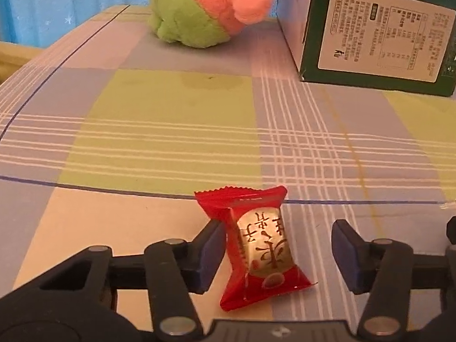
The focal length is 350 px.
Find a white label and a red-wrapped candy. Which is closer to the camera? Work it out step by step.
White label: pixel (378, 34), depth ~ 35.0 cm
Red-wrapped candy: pixel (264, 268), depth ~ 16.2 cm
Depths: 16.2 < 35.0
Closer: red-wrapped candy
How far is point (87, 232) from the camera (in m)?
0.183
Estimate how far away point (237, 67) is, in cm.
37.9
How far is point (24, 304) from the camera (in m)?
0.055
